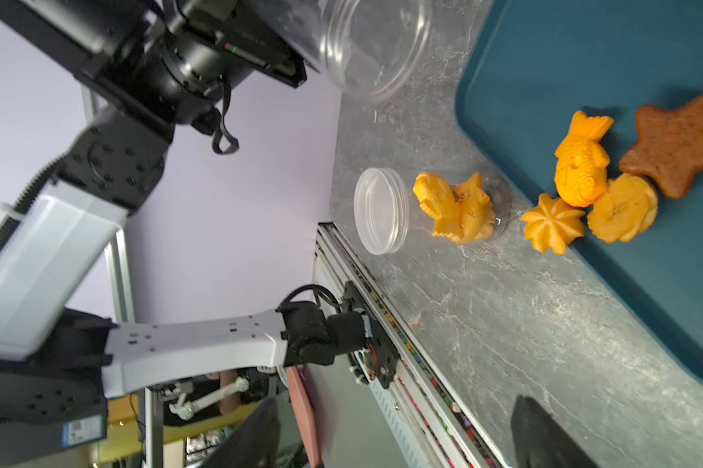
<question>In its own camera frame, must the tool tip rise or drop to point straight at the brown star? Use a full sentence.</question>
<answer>To face the brown star head-on, the arm should shift in its camera frame up.</answer>
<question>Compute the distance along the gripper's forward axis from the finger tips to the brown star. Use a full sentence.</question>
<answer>The fingertips would come level with the brown star after a forward move of 10.8 cm.</answer>
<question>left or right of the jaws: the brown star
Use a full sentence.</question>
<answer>The lateral correction needed for the brown star is to the right.</answer>
